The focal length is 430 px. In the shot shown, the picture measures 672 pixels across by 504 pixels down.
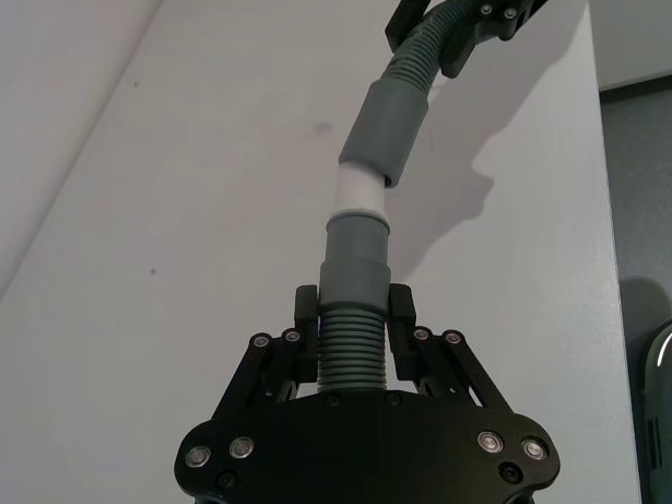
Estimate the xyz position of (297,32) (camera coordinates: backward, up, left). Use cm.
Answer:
(-49.5, 25.7, 4.5)

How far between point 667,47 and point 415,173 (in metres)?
0.893

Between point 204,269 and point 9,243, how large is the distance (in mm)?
217

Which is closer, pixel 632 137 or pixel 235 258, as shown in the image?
pixel 235 258

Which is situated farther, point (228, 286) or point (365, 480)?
point (228, 286)

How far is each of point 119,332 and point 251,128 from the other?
23.2 cm

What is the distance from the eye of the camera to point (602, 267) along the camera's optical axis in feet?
0.829

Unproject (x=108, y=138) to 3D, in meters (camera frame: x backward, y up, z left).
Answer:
(-0.516, 0.137, 0.274)

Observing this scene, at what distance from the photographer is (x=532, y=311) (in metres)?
0.258

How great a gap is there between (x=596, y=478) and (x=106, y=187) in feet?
1.605

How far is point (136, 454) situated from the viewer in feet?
0.933

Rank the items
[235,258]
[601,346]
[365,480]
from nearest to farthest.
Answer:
[365,480]
[601,346]
[235,258]

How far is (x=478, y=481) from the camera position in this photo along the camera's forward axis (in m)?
0.089

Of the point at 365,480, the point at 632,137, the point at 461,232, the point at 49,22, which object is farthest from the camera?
the point at 632,137

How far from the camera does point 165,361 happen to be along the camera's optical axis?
1.051 feet

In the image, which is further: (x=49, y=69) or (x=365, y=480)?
(x=49, y=69)

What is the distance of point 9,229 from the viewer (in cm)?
42.1

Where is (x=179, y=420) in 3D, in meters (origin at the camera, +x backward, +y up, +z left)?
(-0.291, -0.113, 0.105)

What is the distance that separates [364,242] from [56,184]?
45.9 cm

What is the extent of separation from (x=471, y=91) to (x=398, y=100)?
0.190m

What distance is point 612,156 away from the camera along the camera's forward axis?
1030 millimetres

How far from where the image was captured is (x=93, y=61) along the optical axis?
535 millimetres

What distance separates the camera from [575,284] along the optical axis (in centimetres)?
25.5
